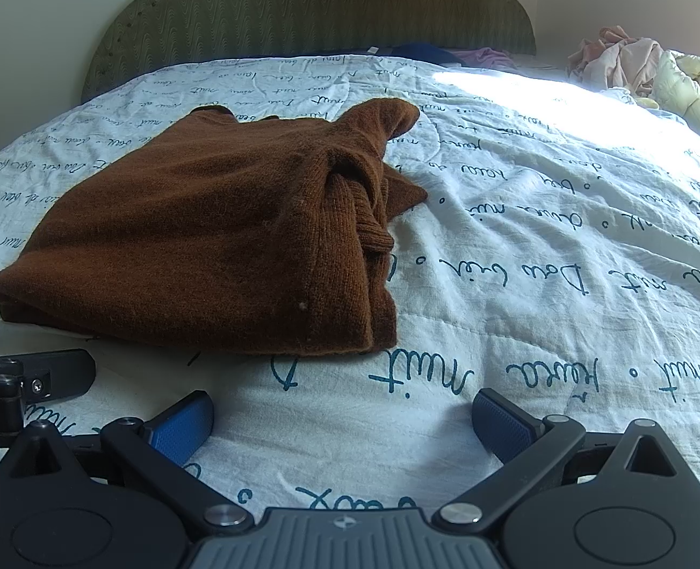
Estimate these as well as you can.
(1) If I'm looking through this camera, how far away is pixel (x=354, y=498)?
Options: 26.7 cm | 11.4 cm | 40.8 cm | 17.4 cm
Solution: 11.4 cm
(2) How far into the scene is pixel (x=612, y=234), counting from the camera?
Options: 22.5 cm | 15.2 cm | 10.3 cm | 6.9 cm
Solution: 22.5 cm
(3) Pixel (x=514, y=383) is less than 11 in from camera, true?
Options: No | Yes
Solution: Yes
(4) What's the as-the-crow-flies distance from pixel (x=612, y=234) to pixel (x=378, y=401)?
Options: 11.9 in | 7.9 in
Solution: 7.9 in
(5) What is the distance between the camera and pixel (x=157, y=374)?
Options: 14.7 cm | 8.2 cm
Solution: 14.7 cm
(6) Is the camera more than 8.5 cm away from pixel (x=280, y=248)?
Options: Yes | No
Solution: Yes
